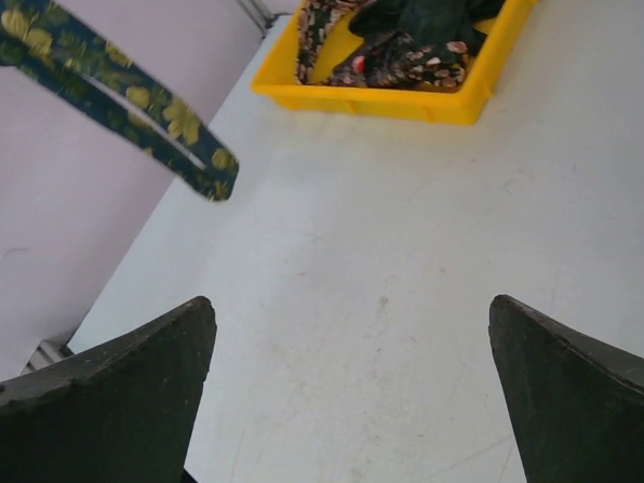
> Does the camera see the spot at 259,420 from a shorter distance than the spot at 224,10? (yes/no)
Yes.
> Say the depth of the spot at 425,30. (Unit: millimeters)
602
> Of the spot at 53,136 and the spot at 67,472, which one is farther from the camera?
spot at 53,136
> Tell me the distance between the spot at 259,420 and the spot at 75,148. (Unit: millimeters)
553
> Less than 380mm between the lens and the spot at 267,147? (yes/no)
No.
> How far do you reckon the spot at 425,30 is from the spot at 67,472, in millimeters?
637
